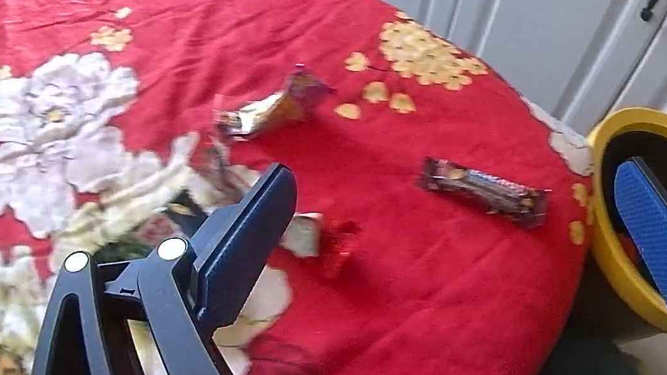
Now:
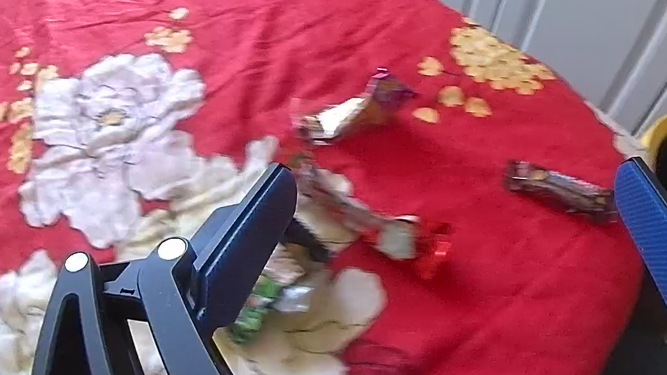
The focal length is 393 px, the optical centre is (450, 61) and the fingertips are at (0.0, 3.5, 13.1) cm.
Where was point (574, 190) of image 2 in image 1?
[496, 190]
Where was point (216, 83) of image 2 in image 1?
[149, 81]
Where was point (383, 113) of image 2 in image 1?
[301, 108]
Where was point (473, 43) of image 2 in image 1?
[402, 38]
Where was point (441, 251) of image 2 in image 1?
[346, 251]
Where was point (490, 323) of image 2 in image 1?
[398, 327]
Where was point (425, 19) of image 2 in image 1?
[357, 14]
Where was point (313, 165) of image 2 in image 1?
[222, 161]
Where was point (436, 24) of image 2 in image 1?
[367, 19]
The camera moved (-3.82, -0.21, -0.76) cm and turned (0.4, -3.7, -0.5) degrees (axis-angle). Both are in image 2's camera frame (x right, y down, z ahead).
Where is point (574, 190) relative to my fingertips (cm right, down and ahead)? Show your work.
In image 1: (496, 190)
Lens distortion: too large to triangulate
Depth ~ 23.4 cm
Right of the camera ~ 7.9 cm
Down from the camera ~ 8.3 cm
Offset = (right, down, depth) - fingertips = (7.9, 8.3, 23.4) - (0.0, 3.5, 13.1) = (7.9, 4.8, 10.3) cm
If I closed now, would that point be between the fingertips? no
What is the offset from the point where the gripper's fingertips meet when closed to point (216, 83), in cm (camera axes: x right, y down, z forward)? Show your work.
In image 1: (149, 81)
Lens distortion: too large to triangulate
Depth ~ 24.8 cm
Right of the camera ~ -17.0 cm
Down from the camera ~ 1.6 cm
Offset = (right, down, depth) - fingertips = (-17.0, 1.6, 24.8) - (0.0, 3.5, 13.1) = (-17.0, -1.9, 11.7) cm
If I closed now, would that point be between the fingertips? no
